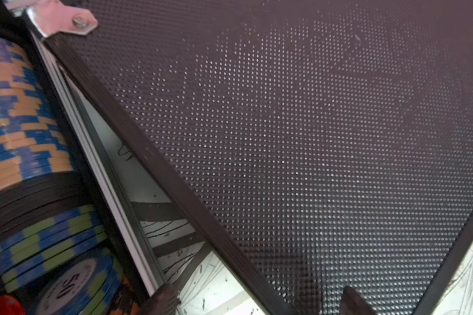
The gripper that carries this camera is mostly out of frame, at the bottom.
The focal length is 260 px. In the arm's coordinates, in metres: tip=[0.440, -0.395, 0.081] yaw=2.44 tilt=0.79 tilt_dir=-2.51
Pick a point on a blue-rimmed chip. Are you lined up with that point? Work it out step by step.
Blue-rimmed chip: at (65, 296)
Spot straight below the gripper: (258, 299)
Gap right in the picture ≈ -0.075 m
Gap up in the picture ≈ -0.002 m
Picture right, in the arm's axes = (cos(yaw), sin(yaw)) = (cos(2.44), sin(2.44)) = (-0.764, 0.645)
Picture up, in the arm's axes = (-sin(yaw), cos(yaw)) = (-0.645, -0.764)
Move = gap right · picture right + gap up · picture up = -0.075 · (-0.764, 0.645) + (-0.002) · (-0.645, -0.764) = (0.059, -0.047) m
Goal = tip + move = (0.440, -0.395) + (0.059, -0.047) = (0.499, -0.442) m
Distance to move = √(0.059² + (-0.047)²) = 0.075 m
Lined up (within 0.02 m)? 0.075 ≥ 0.02, so no
